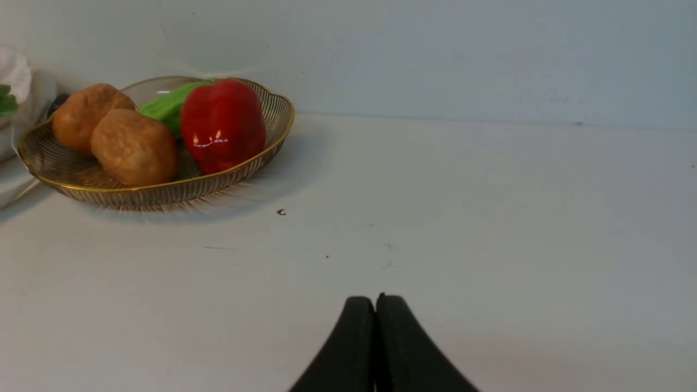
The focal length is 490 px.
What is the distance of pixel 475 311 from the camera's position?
0.314 meters

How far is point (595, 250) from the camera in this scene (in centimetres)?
36.3

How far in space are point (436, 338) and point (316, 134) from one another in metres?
0.303

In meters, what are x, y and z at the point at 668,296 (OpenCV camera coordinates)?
(0.202, 0.060, 0.323)

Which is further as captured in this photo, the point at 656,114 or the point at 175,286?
the point at 656,114

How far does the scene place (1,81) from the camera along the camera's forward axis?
1.651 feet

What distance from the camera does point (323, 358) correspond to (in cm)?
8.6

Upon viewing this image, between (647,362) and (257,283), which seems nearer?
(647,362)

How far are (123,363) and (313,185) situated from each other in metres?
0.214

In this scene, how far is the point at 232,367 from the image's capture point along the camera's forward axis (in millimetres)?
280

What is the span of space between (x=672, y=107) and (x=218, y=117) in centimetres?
46.2

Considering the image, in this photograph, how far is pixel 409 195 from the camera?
1.406ft

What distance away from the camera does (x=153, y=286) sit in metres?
0.336

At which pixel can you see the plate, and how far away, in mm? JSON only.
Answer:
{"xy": [71, 175], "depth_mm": 433}

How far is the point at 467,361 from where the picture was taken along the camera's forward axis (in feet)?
0.923

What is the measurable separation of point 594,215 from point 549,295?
0.370ft

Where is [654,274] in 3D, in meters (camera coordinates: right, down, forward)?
(0.203, 0.048, 0.342)

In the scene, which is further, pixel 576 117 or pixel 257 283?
pixel 576 117
